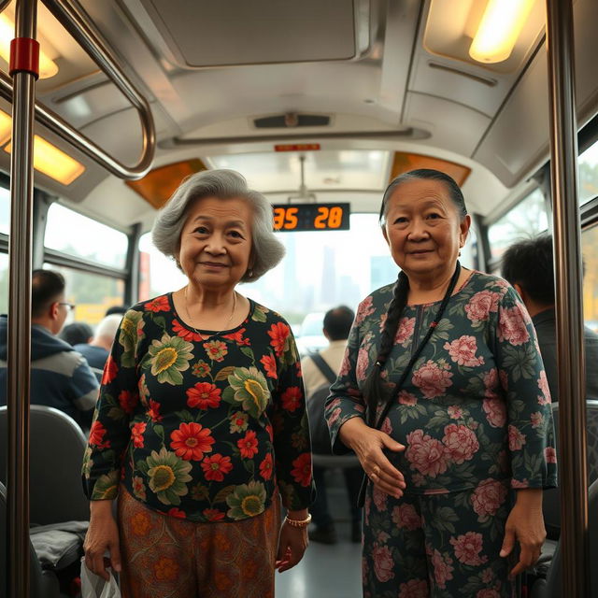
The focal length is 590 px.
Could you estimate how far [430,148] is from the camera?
15.9 feet

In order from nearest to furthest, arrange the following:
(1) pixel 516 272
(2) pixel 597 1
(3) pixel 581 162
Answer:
(1) pixel 516 272 < (2) pixel 597 1 < (3) pixel 581 162

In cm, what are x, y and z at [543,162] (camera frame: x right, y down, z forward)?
(158, -89, 383)

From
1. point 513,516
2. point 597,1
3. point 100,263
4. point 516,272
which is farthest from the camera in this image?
point 100,263

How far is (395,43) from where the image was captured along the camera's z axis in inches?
132

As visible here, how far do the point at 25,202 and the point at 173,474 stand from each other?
1.98 feet

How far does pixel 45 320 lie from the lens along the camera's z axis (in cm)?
273

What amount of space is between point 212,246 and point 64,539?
3.17ft

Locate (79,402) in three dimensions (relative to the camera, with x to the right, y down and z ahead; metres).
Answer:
(-0.90, 0.42, 2.43)

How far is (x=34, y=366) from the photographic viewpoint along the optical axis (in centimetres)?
239

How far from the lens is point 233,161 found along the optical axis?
5500 millimetres

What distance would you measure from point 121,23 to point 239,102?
1.29 meters

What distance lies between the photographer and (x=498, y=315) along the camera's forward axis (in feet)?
4.09

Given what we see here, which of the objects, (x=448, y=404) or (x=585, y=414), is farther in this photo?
(x=448, y=404)

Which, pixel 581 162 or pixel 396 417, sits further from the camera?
pixel 581 162

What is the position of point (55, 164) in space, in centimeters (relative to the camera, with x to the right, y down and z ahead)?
(-162, -89, 393)

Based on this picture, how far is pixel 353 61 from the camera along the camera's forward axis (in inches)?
143

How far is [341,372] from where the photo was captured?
1.46 meters

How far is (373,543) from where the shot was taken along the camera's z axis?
52.3 inches

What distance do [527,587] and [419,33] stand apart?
2.76 meters

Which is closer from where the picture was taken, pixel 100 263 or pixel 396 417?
pixel 396 417

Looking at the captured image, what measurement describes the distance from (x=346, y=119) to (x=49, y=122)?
364 cm

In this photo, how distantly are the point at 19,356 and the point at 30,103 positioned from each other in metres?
0.46
